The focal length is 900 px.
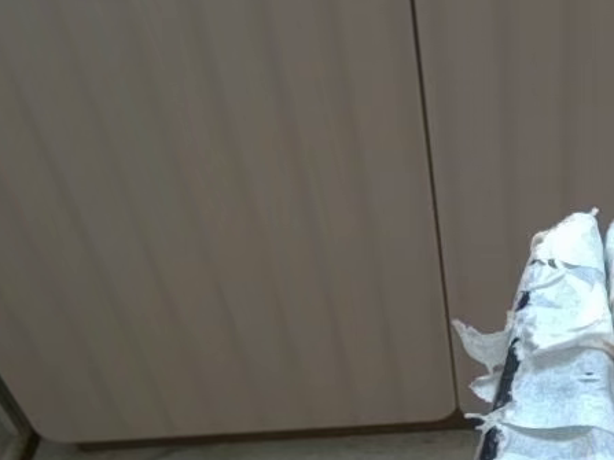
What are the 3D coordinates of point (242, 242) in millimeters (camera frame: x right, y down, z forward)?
(-50, 12, 778)

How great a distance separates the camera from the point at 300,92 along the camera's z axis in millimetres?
678

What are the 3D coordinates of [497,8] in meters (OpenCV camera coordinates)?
(0.130, -0.152, 0.614)

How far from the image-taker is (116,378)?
0.91 metres

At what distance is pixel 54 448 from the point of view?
3.432ft

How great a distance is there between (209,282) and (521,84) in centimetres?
32.6

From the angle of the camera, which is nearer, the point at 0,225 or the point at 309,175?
the point at 309,175

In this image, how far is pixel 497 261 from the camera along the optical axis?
2.475 feet

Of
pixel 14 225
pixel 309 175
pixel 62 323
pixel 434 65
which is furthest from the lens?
pixel 62 323

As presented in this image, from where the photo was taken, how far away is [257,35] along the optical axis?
0.66m

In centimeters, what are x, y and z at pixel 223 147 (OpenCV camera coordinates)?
(-6.0, -6.1, 71.9)

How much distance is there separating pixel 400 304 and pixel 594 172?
21.6 cm

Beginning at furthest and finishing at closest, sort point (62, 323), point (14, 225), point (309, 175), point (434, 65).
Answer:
point (62, 323), point (14, 225), point (309, 175), point (434, 65)

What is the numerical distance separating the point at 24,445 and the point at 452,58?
65.5 cm

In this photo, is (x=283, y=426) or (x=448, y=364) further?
(x=283, y=426)

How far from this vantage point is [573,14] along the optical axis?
0.61 metres

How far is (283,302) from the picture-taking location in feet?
2.68

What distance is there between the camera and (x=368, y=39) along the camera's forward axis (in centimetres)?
64.2

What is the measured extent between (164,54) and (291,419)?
1.340ft

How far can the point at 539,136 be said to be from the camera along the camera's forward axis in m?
0.67

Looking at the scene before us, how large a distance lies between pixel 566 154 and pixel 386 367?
291 millimetres

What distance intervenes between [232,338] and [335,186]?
0.20 m

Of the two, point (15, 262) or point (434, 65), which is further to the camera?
point (15, 262)
